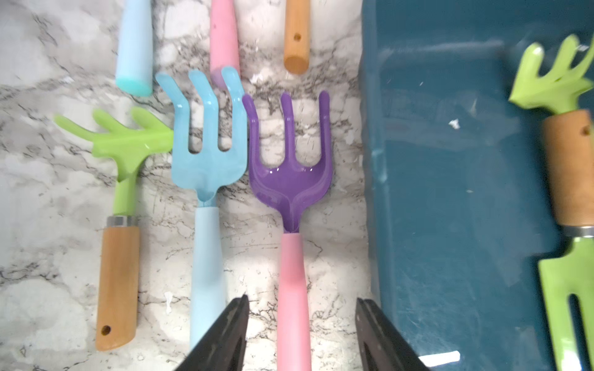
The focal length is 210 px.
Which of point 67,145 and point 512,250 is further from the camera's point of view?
point 67,145

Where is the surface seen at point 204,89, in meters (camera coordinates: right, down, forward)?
(-0.082, -0.080, 0.178)

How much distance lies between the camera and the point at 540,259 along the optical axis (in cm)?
16.7

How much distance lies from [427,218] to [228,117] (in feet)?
0.63

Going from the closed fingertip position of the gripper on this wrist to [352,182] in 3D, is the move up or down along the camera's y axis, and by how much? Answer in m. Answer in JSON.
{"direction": "up", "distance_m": 0.056}

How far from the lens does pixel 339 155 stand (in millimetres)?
185

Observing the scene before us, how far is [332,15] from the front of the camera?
20.4 centimetres

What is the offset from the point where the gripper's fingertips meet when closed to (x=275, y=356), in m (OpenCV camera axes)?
(-0.020, 0.073, 0.068)

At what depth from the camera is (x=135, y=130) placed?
175 millimetres

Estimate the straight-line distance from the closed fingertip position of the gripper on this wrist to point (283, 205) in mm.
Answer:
86

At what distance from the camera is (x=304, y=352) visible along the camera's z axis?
0.15 meters

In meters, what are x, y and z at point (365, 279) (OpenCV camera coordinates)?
(0.054, 0.070, 0.171)

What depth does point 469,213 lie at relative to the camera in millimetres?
172

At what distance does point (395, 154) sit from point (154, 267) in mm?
222

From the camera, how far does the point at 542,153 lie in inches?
6.98

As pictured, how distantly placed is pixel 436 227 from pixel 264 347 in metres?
0.17

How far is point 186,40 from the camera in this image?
0.20 m

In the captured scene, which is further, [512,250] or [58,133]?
[58,133]

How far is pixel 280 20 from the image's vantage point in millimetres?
204

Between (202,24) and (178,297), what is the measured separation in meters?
0.24

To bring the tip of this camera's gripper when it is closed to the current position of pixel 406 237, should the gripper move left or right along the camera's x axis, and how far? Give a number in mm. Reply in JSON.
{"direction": "right", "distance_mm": 87}

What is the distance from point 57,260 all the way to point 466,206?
345 millimetres

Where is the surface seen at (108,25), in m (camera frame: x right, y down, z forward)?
(-0.188, -0.151, 0.204)

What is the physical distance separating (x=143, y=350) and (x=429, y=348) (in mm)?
225

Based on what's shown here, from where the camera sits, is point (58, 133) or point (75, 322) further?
point (58, 133)
